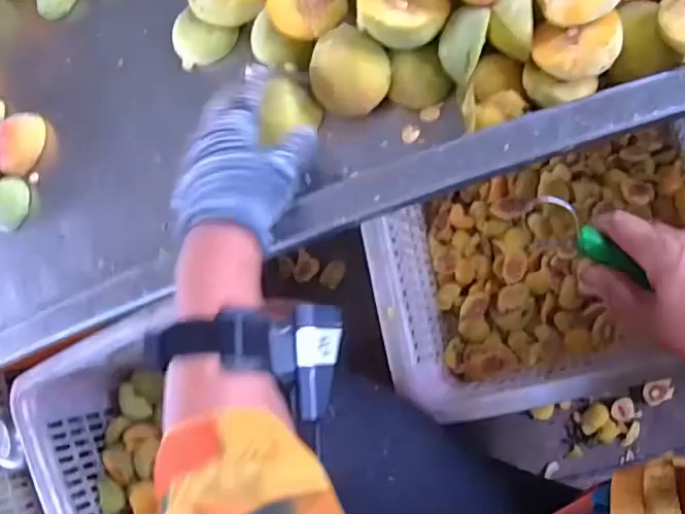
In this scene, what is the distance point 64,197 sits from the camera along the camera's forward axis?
1.884ft

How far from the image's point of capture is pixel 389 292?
58.5cm

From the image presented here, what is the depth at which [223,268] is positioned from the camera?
351 millimetres

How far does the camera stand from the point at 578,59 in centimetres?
34.9

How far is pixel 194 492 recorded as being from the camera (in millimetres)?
297

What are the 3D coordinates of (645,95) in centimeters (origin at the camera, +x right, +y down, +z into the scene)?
(17.9, -10.1, 34.2)

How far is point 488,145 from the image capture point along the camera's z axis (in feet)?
1.23

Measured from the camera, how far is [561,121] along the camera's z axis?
359 mm

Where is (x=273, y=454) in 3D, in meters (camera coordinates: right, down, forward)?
(-0.036, 0.101, 0.316)

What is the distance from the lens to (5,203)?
0.58 meters

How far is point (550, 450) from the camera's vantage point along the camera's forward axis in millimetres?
777
